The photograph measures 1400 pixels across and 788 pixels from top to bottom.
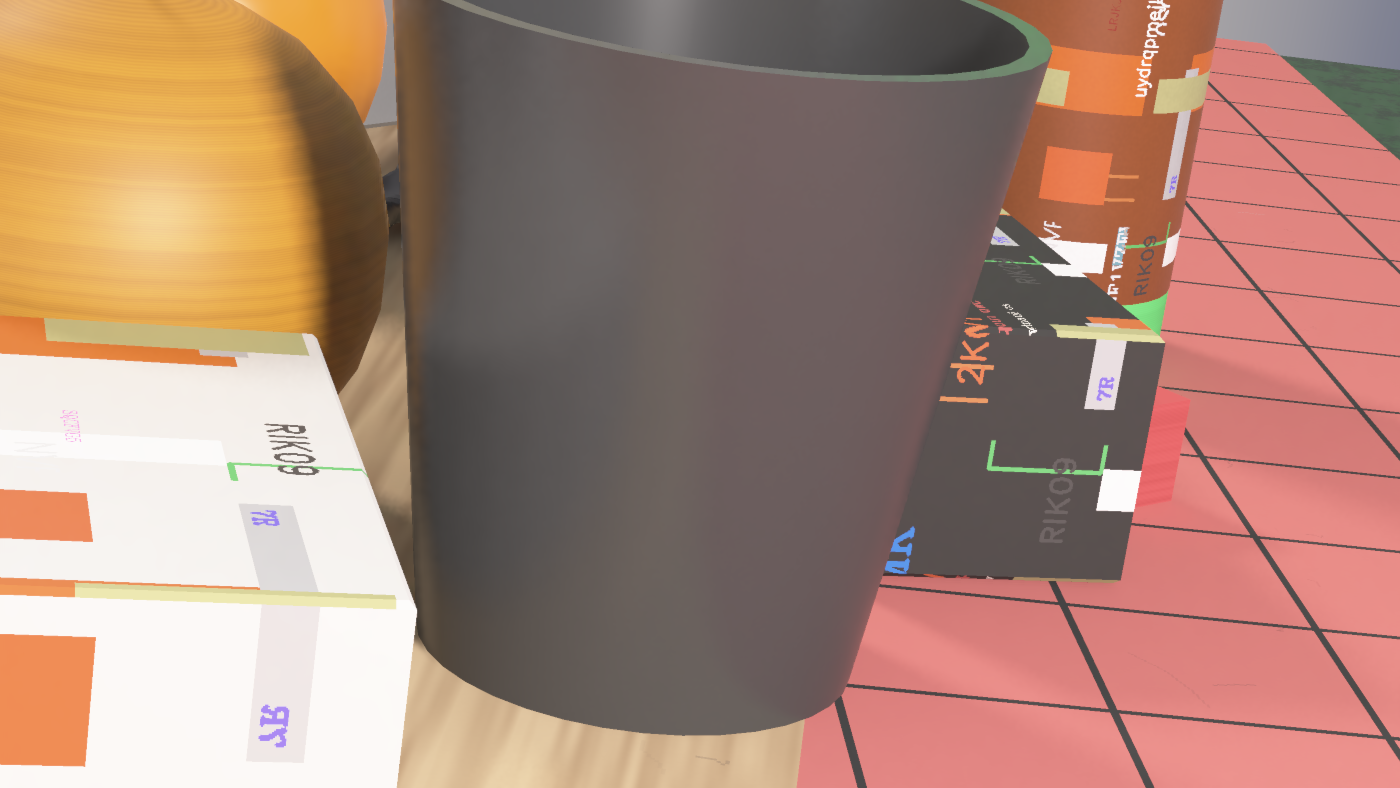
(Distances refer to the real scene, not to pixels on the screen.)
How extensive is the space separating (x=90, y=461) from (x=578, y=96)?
0.07 metres

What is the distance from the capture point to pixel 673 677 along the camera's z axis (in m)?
0.40

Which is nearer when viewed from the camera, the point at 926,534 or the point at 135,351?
the point at 135,351

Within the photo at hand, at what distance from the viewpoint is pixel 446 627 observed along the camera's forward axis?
0.41 metres

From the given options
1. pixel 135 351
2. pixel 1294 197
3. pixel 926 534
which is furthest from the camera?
pixel 1294 197

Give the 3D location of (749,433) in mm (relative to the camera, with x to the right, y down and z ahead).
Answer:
(6, 5, 387)

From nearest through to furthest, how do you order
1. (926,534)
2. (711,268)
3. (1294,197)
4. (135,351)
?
(711,268) < (135,351) < (926,534) < (1294,197)

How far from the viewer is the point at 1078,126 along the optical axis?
1.853ft

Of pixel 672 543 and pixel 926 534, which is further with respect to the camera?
pixel 926 534

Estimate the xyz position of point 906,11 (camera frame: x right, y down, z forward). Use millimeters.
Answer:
(28, -53, 436)

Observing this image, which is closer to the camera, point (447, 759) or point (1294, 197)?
point (447, 759)

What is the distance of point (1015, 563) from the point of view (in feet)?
1.56

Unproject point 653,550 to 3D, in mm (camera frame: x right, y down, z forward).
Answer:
(-6, 19, 393)

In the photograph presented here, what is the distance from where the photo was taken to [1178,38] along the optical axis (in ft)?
1.86

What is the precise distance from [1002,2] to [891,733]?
0.618ft

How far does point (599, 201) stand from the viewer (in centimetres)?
37.5

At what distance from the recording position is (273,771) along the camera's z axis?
1.110ft

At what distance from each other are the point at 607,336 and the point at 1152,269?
0.729 ft

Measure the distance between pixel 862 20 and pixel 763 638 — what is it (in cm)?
9.2

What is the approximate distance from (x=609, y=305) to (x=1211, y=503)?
17.6cm

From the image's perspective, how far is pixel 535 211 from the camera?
1.246ft

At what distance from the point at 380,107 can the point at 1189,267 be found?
0.587ft

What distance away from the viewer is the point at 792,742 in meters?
0.41
